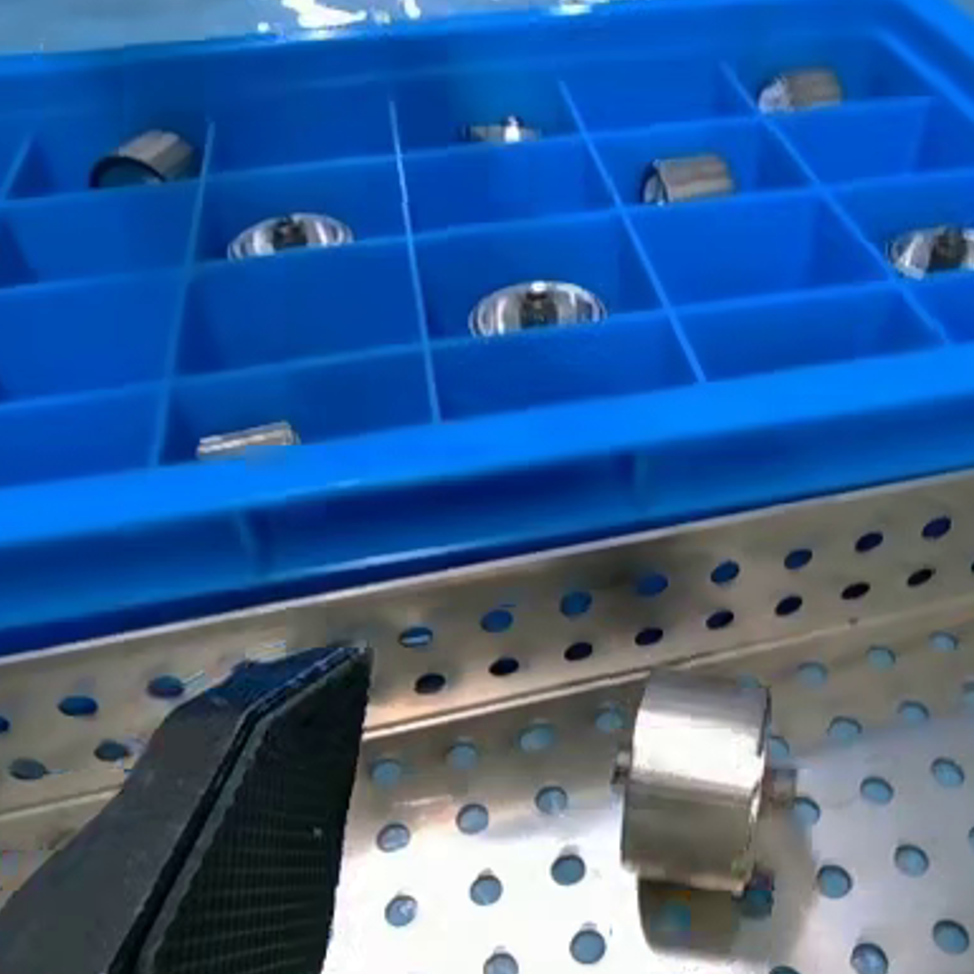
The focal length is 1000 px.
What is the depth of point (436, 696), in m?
0.19
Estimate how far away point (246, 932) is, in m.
0.07
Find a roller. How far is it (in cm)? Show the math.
Position in the image: (696, 777)
Edge pixels: (691, 885), (718, 679)
Size in pixels = sqrt((718 - 691)**2 + (885 - 679)**2) = 208 px
True size ~ 3.4 cm
Distance from the camera = focal length * true size / size in pixels = 1000 * 3.4 / 208 = 16.3 cm
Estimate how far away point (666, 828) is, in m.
0.15
